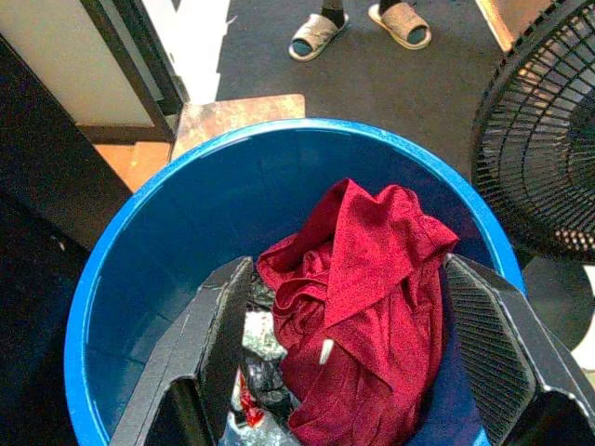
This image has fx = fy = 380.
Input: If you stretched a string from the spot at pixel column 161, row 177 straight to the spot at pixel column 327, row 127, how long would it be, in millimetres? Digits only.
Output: 148
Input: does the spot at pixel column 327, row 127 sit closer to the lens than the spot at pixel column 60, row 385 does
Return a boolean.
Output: False
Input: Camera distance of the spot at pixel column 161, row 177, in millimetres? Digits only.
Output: 320
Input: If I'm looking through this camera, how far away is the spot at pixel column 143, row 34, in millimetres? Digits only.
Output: 977
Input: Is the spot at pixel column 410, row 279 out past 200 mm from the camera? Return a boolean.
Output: True
